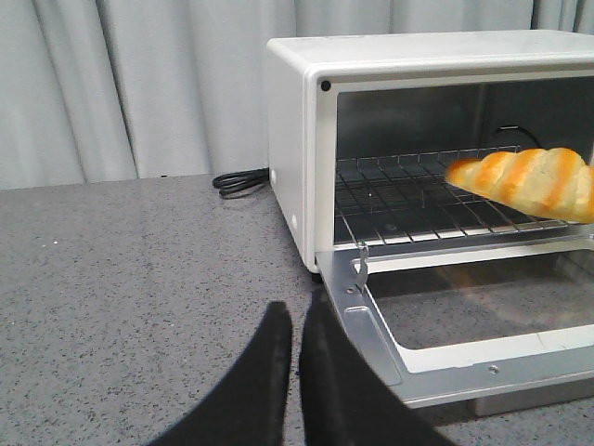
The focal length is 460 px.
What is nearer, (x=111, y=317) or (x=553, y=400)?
(x=553, y=400)

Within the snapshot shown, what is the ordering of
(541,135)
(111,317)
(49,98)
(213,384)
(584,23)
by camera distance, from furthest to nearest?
(584,23) → (49,98) → (541,135) → (111,317) → (213,384)

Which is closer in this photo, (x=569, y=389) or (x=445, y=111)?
(x=569, y=389)

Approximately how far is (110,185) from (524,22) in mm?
683

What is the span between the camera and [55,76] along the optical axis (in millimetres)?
615

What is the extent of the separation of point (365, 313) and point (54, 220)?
0.424m

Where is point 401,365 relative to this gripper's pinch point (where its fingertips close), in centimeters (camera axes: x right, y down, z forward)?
(6.8, 7.1, 18.2)

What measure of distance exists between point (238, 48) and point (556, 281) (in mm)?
487

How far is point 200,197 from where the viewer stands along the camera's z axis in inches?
24.56

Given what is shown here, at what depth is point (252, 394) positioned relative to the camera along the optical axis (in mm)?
72

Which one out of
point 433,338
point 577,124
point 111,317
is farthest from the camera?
point 577,124

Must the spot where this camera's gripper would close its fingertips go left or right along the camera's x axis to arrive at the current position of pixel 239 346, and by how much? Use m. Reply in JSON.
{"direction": "left", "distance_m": 0.046}

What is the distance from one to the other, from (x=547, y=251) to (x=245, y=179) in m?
0.386

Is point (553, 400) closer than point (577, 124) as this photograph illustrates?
Yes

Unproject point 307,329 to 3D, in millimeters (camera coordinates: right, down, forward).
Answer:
(2, 27, 98)

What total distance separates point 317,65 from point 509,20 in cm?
53.8

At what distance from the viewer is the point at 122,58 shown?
60.9 cm

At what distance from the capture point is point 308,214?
0.383 m

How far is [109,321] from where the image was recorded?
39.9 centimetres

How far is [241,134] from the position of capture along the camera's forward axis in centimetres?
70.0

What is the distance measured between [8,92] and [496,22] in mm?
716

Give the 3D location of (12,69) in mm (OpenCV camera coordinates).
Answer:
(-369, -175, 598)

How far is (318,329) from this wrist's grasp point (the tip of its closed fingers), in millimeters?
23

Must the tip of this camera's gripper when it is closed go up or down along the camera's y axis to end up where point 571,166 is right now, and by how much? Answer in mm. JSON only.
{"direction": "up", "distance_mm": 64}

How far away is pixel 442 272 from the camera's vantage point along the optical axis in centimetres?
45.0

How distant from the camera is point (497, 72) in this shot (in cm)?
35.6

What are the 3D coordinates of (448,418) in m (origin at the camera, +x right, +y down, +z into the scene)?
(0.099, 0.140, 0.303)
